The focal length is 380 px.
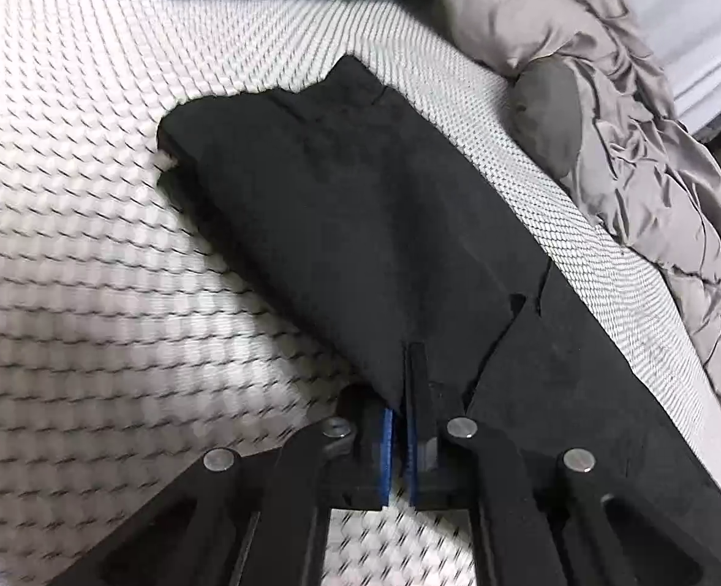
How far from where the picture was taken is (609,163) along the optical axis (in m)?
0.418

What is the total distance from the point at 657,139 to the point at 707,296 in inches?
12.14

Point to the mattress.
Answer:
(54, 213)

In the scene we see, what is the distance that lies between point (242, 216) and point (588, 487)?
0.119 m

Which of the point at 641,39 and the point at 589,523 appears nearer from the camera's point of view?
the point at 589,523

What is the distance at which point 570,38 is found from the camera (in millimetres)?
423

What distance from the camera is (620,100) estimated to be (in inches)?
17.97

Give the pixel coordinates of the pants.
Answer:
[348,213]

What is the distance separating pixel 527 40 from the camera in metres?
0.418

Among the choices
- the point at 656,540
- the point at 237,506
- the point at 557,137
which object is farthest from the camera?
the point at 557,137

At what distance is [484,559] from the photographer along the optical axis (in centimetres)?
4.8

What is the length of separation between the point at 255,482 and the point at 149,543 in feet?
0.088

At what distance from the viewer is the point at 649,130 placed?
19.36 inches

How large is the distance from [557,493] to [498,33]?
566 mm

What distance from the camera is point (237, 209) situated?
0.388ft

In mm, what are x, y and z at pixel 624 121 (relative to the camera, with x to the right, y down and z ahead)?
(421, -271, 459)

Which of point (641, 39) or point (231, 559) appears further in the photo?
point (641, 39)

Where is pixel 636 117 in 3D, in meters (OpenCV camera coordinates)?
(0.470, -0.294, 0.476)

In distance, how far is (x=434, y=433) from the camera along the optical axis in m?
0.080
